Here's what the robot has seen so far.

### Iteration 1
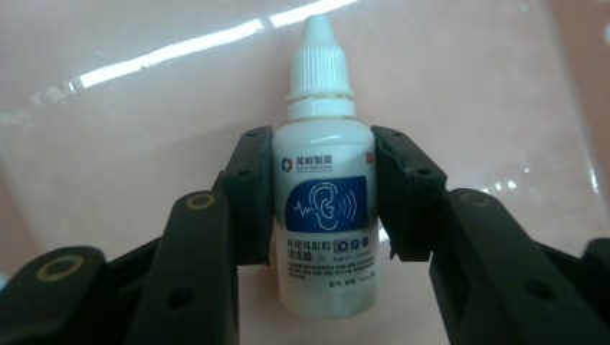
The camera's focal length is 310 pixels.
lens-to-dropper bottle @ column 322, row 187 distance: 7.5 cm
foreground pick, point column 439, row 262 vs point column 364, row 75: point column 439, row 262
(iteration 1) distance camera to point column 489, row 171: 11.5 cm

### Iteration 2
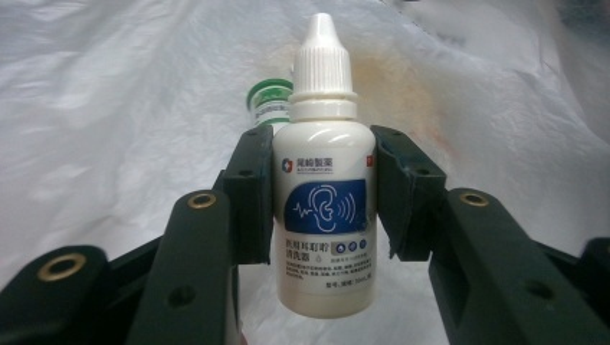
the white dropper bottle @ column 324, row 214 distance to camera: 8.9 cm
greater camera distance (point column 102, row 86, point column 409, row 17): point column 409, row 17
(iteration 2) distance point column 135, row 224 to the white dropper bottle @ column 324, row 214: 13.7 cm
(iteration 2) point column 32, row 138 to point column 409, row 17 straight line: 35.1 cm
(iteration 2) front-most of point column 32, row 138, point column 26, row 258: point column 26, row 258
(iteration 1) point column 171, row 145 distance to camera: 10.4 cm
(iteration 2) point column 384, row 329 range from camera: 15.6 cm
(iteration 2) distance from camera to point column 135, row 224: 17.9 cm
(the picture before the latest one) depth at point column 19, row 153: 9.9 cm
